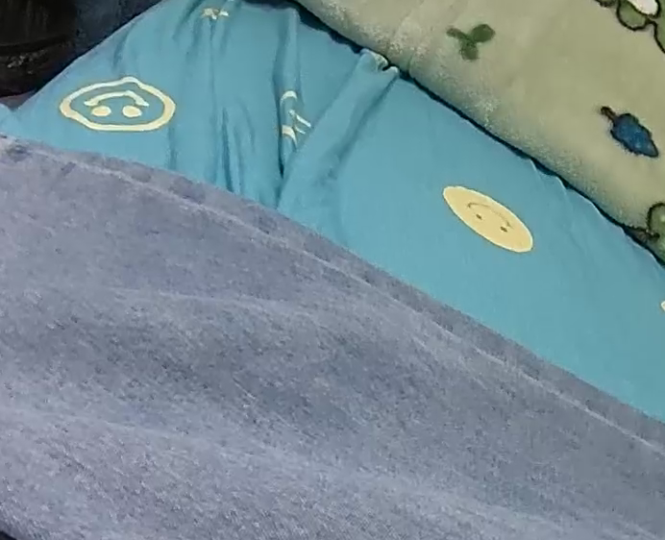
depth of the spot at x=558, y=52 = 60cm
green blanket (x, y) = x=575, y=61
